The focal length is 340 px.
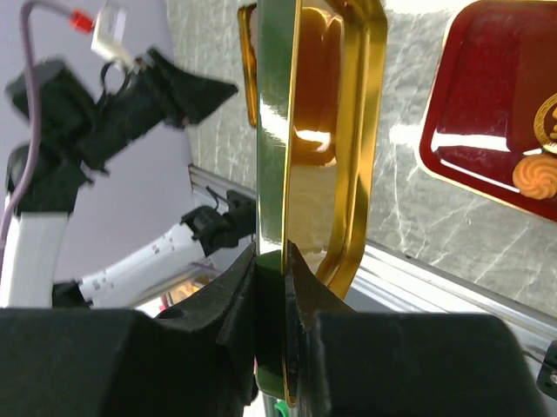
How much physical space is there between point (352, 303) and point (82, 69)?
688 mm

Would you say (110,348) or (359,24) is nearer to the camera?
(110,348)

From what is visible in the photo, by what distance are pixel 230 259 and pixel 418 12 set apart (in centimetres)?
68.1

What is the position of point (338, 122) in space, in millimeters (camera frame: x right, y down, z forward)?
(31, -48, 194)

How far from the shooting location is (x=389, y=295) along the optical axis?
0.500 metres

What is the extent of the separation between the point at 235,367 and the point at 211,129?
2.362 feet

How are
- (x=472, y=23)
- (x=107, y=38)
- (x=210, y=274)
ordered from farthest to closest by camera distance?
(x=210, y=274)
(x=107, y=38)
(x=472, y=23)

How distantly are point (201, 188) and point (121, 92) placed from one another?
483 millimetres

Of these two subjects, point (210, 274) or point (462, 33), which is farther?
point (210, 274)

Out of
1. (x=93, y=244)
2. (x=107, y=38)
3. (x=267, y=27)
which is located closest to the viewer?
(x=267, y=27)

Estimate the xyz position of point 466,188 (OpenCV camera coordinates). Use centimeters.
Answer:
(18.7, -1.8, 35.2)

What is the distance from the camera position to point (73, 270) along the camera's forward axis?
0.773 metres

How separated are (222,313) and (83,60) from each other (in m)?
0.783

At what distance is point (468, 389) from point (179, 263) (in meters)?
0.610

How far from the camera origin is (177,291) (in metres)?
0.982

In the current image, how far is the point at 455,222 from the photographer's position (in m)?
0.386

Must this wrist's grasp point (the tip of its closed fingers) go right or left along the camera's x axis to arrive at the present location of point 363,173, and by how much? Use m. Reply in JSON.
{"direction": "right", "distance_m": 0.056}

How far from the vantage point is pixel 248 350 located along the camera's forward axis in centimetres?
10.1

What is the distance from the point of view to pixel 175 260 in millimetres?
592

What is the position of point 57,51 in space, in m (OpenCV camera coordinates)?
(-0.435, -0.296, 0.644)

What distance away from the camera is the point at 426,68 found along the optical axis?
35.6 centimetres

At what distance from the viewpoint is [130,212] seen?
825mm

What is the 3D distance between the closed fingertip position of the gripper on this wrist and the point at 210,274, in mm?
899

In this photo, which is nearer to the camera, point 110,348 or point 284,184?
point 110,348

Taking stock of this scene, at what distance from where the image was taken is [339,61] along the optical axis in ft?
0.596

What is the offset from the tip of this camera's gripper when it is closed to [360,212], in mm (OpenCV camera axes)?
(55, -15, 78)

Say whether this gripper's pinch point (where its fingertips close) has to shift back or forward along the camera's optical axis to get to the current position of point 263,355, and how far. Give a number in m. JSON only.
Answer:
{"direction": "back", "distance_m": 0.036}
